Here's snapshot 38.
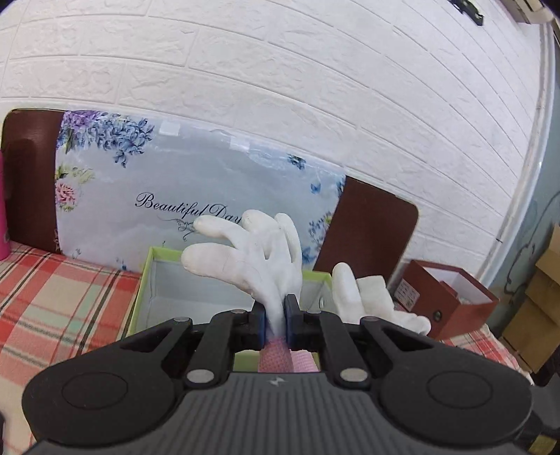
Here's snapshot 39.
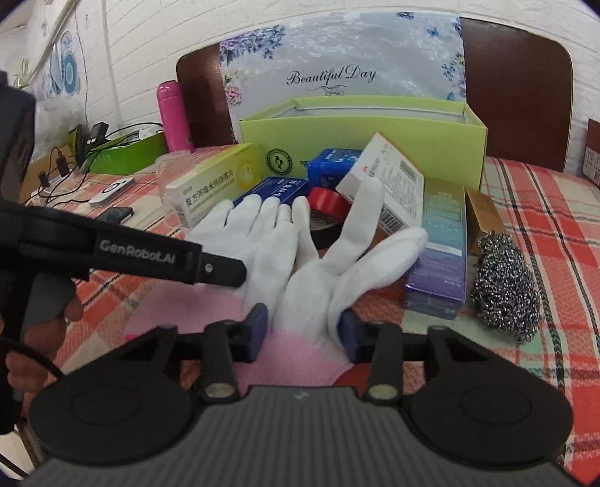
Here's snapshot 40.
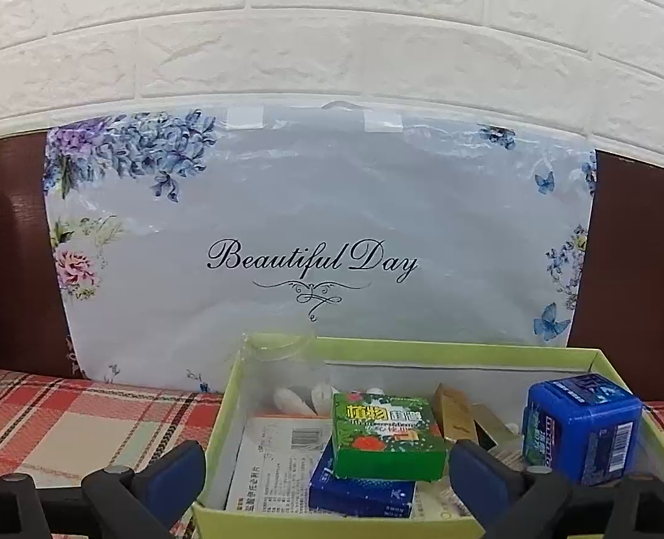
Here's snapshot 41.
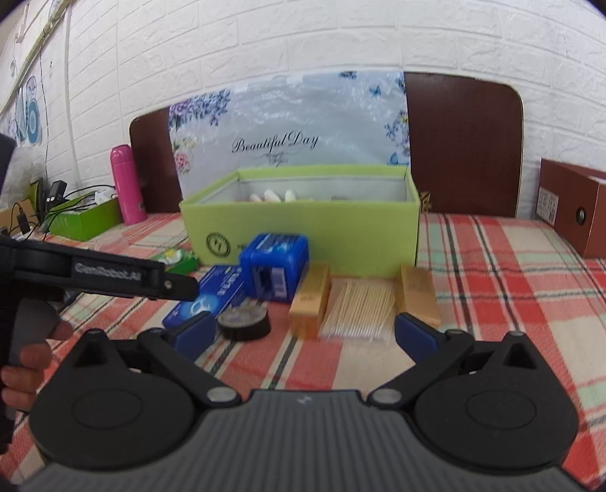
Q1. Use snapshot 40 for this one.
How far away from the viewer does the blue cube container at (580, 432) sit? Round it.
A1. That's 21 centimetres.

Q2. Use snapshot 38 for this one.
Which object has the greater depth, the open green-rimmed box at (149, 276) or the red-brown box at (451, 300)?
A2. That's the red-brown box.

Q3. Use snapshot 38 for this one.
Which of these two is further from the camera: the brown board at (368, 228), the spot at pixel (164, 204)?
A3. That's the brown board at (368, 228).

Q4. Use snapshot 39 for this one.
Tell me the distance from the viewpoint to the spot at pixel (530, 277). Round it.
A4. Depth: 13 centimetres.

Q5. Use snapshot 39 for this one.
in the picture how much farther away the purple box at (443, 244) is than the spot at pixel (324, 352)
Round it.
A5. That's about 5 centimetres.

